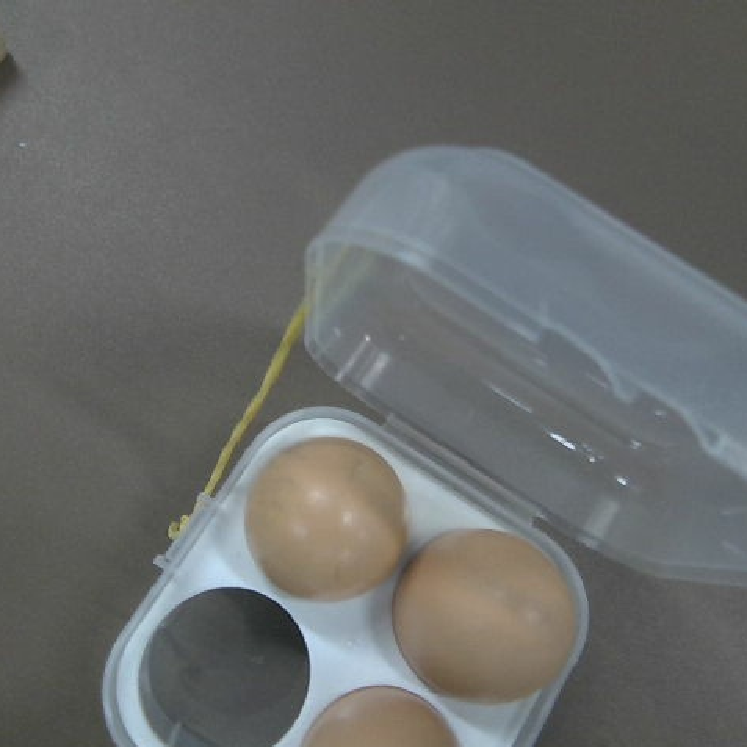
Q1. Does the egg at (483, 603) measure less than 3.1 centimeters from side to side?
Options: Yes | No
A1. No

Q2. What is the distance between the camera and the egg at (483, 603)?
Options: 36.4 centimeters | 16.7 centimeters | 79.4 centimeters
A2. 16.7 centimeters

